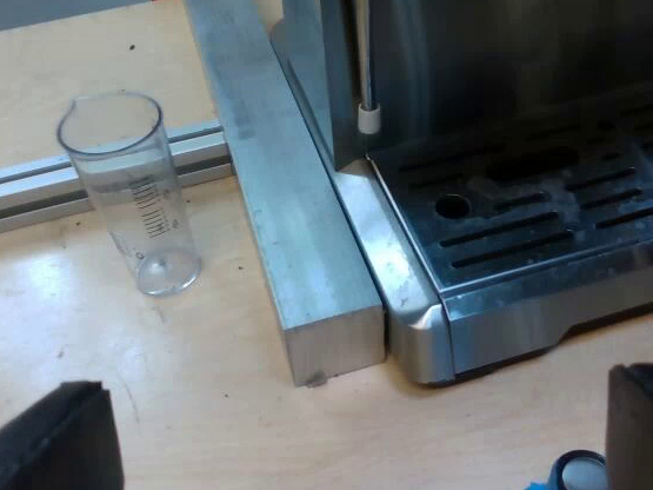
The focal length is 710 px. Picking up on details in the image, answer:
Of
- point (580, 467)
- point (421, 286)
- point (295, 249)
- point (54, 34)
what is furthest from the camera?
point (54, 34)

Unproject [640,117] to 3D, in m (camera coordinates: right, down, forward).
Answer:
(0.187, -0.076, 0.426)

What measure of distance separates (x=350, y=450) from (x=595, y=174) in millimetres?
201

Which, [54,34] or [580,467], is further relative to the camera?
[54,34]

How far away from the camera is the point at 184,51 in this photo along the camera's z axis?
0.630m

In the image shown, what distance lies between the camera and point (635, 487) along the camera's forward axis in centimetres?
10.7

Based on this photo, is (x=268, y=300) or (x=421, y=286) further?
(x=268, y=300)

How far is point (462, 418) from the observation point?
1.186 feet

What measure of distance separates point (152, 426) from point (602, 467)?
224 millimetres

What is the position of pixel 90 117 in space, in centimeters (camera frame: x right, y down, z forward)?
(-12.5, -6.7, 38.5)

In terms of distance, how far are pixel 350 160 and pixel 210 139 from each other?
11.9cm

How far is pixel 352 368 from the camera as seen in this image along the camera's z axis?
0.383 meters

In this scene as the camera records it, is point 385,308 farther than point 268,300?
No

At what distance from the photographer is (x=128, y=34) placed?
658 millimetres

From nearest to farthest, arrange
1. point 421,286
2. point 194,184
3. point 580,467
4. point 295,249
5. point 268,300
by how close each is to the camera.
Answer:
1. point 580,467
2. point 421,286
3. point 295,249
4. point 268,300
5. point 194,184

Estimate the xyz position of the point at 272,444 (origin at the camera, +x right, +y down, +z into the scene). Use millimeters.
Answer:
(-28, 102, 361)

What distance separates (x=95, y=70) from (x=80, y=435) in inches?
22.39

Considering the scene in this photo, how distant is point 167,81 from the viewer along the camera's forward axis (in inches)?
23.61

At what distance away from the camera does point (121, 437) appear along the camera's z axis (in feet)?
1.222

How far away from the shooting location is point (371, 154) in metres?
0.420

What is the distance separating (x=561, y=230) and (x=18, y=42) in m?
0.528

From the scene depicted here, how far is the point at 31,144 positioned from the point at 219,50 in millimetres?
162

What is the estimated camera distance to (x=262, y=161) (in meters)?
0.437
